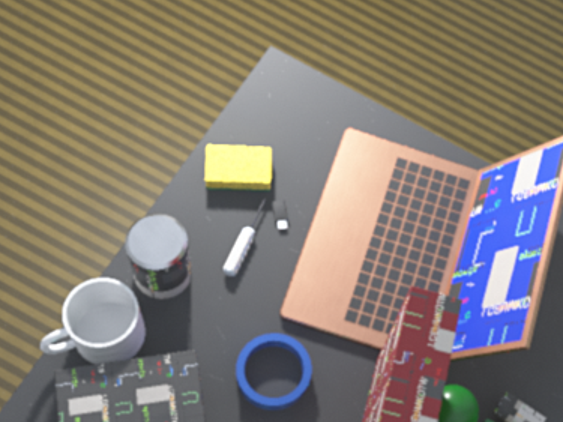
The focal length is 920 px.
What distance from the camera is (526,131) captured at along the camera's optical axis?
2101 mm

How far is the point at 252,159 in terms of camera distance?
1299mm

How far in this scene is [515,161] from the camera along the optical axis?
1250mm

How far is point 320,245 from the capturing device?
1.261 m

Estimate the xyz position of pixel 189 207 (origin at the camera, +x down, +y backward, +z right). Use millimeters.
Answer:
(-4, -1292, -124)

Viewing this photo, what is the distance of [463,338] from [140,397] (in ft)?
1.320

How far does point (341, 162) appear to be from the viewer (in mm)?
1319

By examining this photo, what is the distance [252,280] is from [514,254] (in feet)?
1.153

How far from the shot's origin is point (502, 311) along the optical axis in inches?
43.48

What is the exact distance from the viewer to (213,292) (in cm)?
123.9

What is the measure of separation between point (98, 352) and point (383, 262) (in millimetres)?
390

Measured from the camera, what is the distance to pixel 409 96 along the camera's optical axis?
2127 millimetres

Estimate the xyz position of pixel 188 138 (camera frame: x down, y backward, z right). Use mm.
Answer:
(-156, -2054, -199)

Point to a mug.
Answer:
[99,323]

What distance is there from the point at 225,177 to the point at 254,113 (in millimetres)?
129
